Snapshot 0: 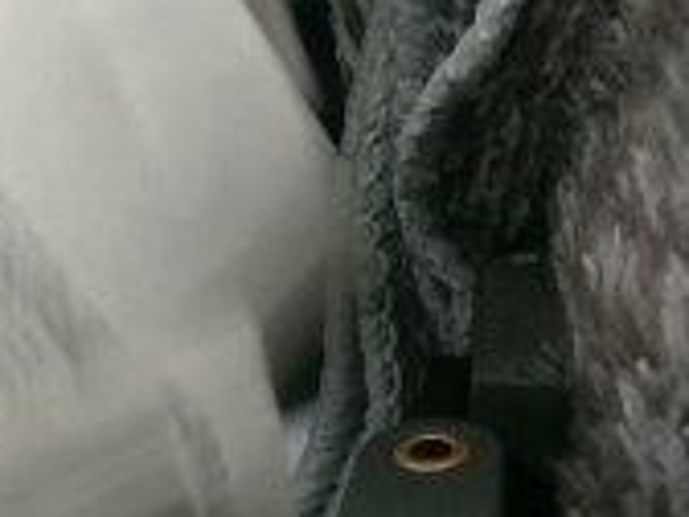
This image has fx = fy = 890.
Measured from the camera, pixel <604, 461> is 2.7 in away.
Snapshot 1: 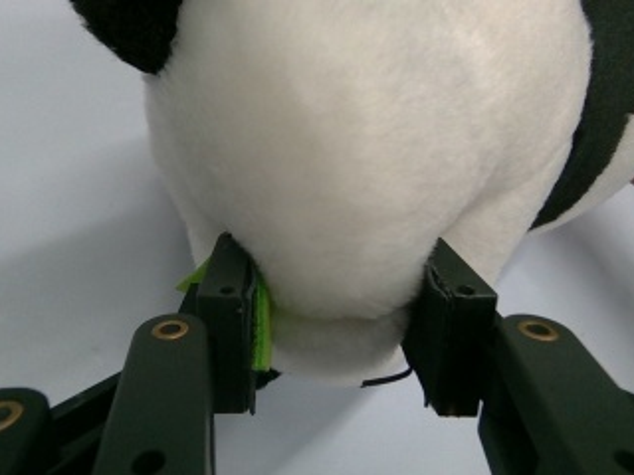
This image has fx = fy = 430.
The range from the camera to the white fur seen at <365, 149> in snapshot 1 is 3.1 in.
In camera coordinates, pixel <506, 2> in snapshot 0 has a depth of 3.2 in.
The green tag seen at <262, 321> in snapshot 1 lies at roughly 3.3 in from the camera.
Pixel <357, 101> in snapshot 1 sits 3.1 in from the camera.
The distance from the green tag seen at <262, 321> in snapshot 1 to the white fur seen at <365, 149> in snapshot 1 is 1.5 in.
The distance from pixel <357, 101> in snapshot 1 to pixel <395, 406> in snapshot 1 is 5.2 in.
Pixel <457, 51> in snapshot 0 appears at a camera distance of 3.5 in.
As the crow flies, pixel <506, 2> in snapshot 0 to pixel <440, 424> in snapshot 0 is 1.6 in.
